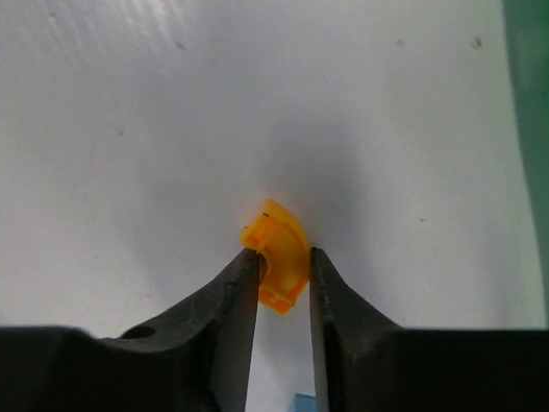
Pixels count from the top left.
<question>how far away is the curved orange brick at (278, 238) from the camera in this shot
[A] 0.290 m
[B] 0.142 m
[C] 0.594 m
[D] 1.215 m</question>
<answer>B</answer>
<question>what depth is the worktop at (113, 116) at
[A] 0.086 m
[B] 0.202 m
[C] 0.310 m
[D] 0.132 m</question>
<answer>D</answer>
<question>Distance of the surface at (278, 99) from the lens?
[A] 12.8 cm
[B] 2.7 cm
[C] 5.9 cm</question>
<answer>A</answer>
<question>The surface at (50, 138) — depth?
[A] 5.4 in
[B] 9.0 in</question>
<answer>A</answer>
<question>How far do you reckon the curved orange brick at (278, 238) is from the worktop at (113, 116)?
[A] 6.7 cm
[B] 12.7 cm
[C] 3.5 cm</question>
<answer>A</answer>
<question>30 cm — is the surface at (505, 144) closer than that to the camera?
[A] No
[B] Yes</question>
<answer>B</answer>
